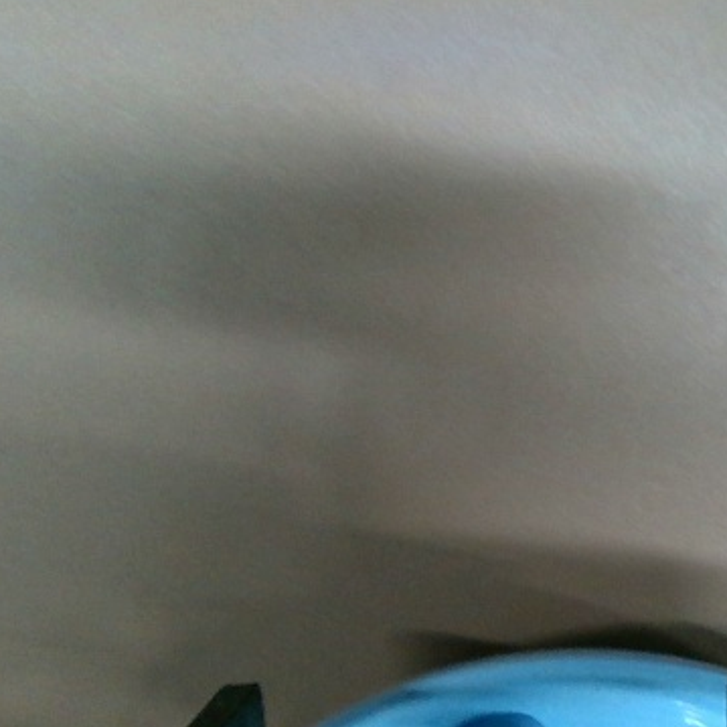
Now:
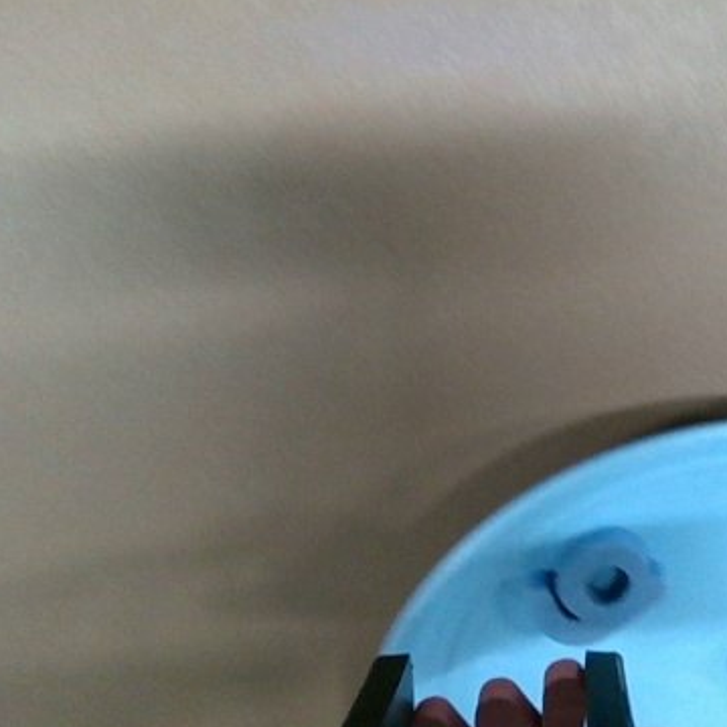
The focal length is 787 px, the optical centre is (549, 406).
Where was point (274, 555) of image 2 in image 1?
[150, 629]
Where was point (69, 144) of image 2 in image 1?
[103, 136]
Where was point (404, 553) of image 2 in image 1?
[294, 672]
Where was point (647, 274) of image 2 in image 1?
[651, 474]
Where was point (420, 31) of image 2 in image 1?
[513, 163]
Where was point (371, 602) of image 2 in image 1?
hidden
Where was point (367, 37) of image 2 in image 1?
[458, 149]
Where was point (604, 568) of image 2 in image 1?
out of view
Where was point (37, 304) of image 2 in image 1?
out of view
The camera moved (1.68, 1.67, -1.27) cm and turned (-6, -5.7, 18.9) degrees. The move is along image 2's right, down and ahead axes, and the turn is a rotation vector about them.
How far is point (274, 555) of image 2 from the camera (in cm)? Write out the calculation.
Same point in image 1: (150, 629)
Lens distortion: small
With the camera's turn undone = (150, 629) rotated by (6, 5.7, -18.9) degrees = (326, 633)
Disparity in y = 633 − 555 = 78 px
Pixels from centre = 633 − 406 = 227 px
Depth = (focal length × move down − pixels from centre × move ahead) / disparity = (787 × 1.67 − 227 × (-1.27)) / 78 = (1314.29 − (-288.29)) / 78 = 1602.58 / 78 = 20.5 cm
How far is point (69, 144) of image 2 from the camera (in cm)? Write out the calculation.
Same point in image 1: (103, 136)
Lens distortion: small
With the camera's turn undone = (103, 136) rotated by (6, 5.7, -18.9) degrees = (115, 205)
Disparity in y = 205 − 144 = 61 px
Pixels from centre = 205 − 406 = -201 px
Depth = (focal length × move down − pixels from centre × move ahead) / disparity = (787 × 1.67 − (-201) × (-1.27)) / 61 = (1314.29 − 255.27) / 61 = 1059.02 / 61 = 17.4 cm
